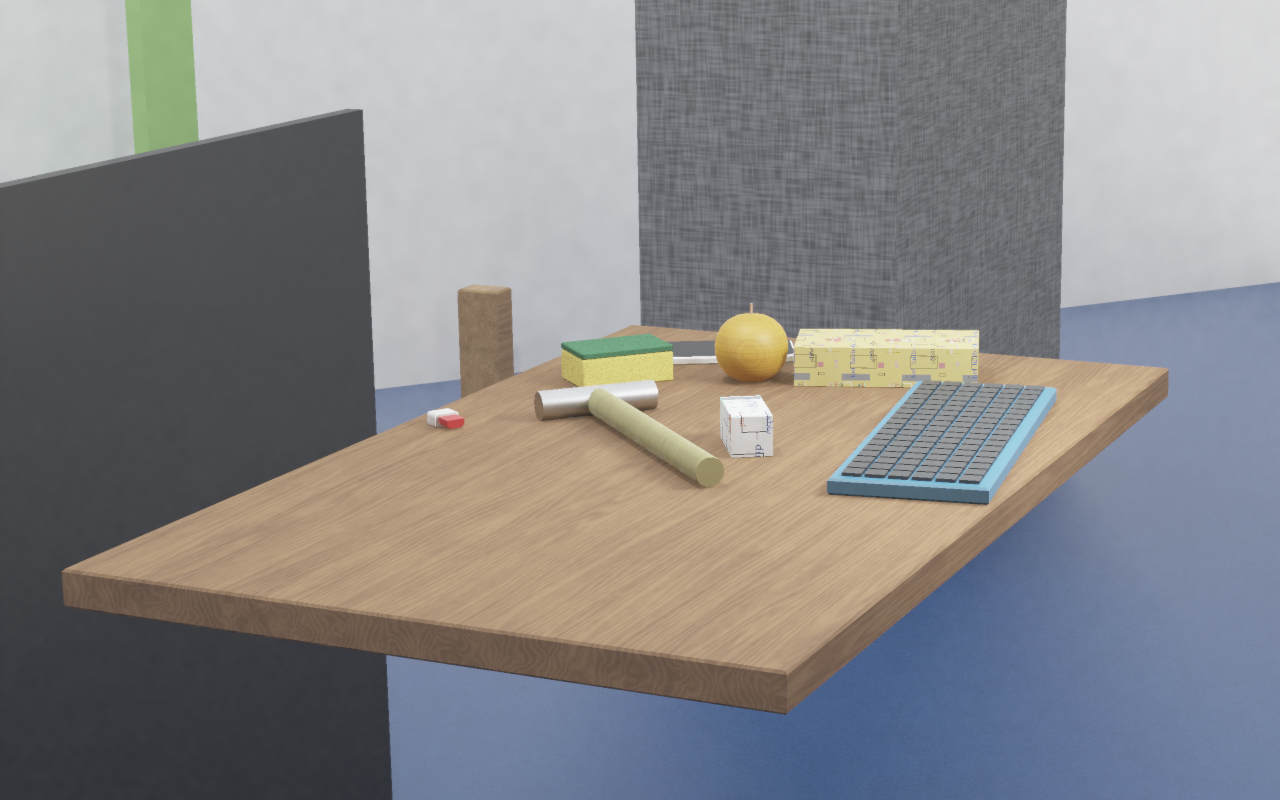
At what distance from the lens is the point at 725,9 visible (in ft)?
12.683

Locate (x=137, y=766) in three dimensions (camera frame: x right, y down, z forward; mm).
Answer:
(-500, 365, 2535)

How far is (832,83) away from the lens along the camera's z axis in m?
3.815

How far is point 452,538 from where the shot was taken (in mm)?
1935

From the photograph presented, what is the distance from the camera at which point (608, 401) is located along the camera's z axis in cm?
226.1

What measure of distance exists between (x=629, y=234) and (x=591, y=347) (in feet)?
10.009

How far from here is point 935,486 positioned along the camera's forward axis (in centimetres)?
200.6

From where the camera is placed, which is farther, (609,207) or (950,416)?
(609,207)

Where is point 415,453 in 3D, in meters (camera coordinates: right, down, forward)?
(-0.193, 0.046, 2.188)

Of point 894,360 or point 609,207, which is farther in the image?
point 609,207

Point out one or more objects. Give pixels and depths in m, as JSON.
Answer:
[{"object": "hammer", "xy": [631, 423], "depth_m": 2.196}, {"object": "keyboard", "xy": [945, 443], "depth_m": 2.121}]

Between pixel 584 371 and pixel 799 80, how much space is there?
1.532 m

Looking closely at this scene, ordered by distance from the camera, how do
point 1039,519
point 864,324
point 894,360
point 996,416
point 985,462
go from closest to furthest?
1. point 985,462
2. point 996,416
3. point 894,360
4. point 864,324
5. point 1039,519

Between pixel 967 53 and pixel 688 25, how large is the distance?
0.470m

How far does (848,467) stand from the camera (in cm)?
205.4

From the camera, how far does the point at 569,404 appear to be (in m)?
2.289

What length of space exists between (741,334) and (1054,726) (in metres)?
1.128

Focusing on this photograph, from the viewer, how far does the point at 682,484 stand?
2.074 meters
